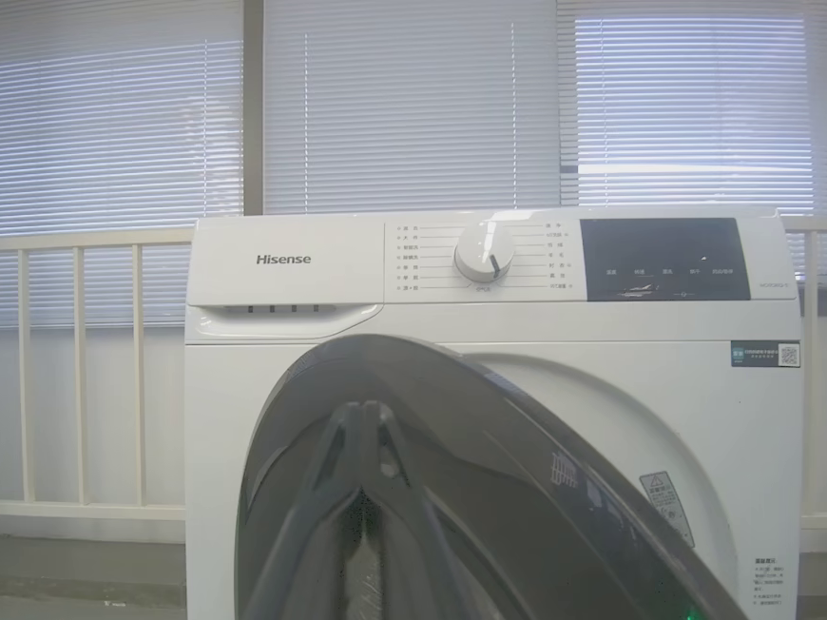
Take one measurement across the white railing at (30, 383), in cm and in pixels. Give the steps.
Physical span ≈ 69.5 cm
Endpoints: (23, 236), (37, 516)
Span in the image = sqrt((37 - 23)^2 + (516 - 236)^2) = 280 px
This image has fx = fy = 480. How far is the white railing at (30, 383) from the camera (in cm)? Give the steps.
Depth = focal length * physical span / span in the image = 480 * 69.5 / 280 = 119.1 cm
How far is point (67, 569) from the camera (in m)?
1.157
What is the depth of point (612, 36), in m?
1.163
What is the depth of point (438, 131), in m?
1.208
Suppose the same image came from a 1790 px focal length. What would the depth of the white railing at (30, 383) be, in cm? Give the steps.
Depth = focal length * physical span / span in the image = 1790 * 69.5 / 280 = 444.3 cm
